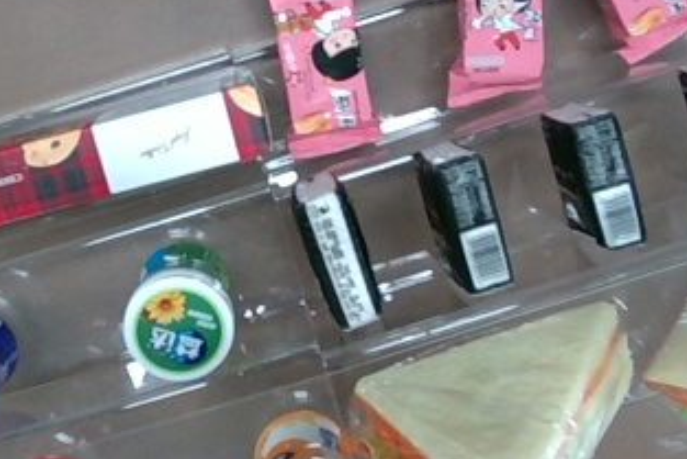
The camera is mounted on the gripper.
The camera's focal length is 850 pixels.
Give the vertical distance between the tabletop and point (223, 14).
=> Approximately 0.0 cm
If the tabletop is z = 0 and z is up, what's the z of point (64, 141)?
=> Approximately 11.1 cm
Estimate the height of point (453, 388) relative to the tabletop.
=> Approximately 18.7 cm
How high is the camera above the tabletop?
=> Approximately 57.4 cm
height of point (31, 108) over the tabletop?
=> Approximately 0.0 cm
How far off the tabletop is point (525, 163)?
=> Approximately 2.5 cm
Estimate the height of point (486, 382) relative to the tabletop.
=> Approximately 18.9 cm
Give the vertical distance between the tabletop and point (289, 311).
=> Approximately 4.9 cm
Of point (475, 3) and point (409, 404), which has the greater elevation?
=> Point (409, 404)
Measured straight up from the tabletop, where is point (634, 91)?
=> Approximately 2.1 cm
